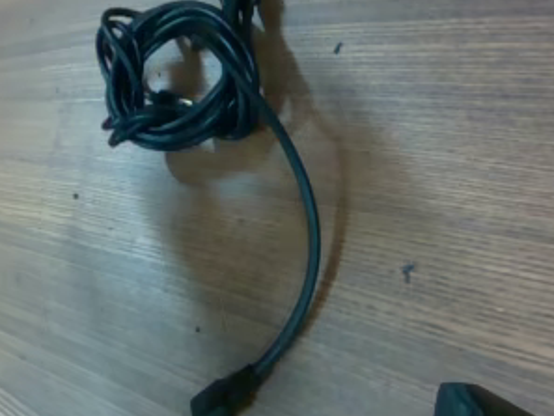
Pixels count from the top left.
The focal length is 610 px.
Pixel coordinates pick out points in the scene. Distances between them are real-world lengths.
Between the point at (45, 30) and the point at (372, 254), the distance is 33.8 cm.
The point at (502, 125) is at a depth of 29.3 cm.
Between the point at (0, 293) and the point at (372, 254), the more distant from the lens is the point at (0, 293).
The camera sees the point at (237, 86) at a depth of 33.9 cm.
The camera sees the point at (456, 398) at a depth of 10.1 cm.
